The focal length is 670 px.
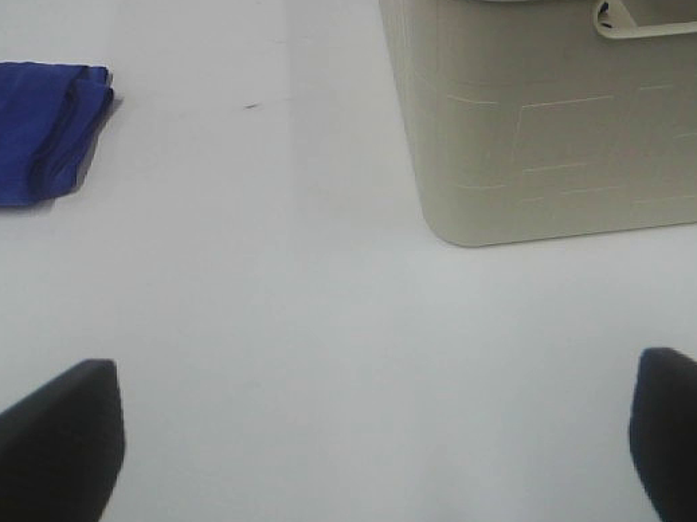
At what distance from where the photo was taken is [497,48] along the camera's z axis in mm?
307

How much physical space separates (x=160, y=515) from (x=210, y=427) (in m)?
0.050

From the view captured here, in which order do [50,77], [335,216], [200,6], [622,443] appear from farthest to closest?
[200,6] → [50,77] → [335,216] → [622,443]

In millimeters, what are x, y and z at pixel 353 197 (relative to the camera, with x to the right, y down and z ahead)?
(4, -46, 485)

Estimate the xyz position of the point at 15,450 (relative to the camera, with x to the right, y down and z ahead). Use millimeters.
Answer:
(-43, 24, 90)

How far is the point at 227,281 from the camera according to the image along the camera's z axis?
0.447 meters

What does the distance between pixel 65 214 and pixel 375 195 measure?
0.223 meters

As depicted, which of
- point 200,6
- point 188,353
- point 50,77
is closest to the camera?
point 188,353

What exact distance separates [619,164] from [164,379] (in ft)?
0.971

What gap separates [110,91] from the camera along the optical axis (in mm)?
552

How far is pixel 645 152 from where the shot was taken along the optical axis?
1.242 ft

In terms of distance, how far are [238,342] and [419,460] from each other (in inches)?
5.16

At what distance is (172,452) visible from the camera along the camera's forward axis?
38.1cm

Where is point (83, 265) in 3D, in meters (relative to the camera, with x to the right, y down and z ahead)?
(-0.178, 0.002, 0.462)

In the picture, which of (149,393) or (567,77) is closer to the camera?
(567,77)

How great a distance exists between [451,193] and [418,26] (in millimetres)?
116

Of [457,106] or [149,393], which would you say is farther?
[149,393]

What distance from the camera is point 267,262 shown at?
0.455 m

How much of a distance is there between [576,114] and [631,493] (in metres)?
0.199

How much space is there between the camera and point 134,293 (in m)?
0.446

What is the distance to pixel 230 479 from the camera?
37.0 cm

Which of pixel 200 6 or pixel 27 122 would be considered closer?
pixel 27 122

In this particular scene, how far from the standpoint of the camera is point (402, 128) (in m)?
0.526
